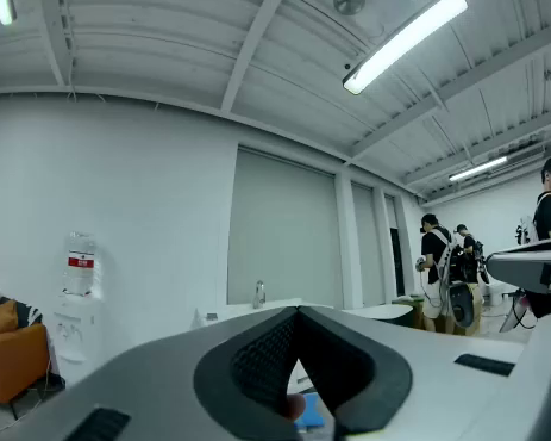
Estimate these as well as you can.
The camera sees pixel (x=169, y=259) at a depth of 1386 mm.
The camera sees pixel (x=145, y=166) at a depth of 1443 mm.
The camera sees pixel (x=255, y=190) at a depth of 2031 mm.
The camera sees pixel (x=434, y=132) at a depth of 1887 mm.
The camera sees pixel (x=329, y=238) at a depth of 2371 mm.
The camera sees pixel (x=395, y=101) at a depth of 1575 mm.
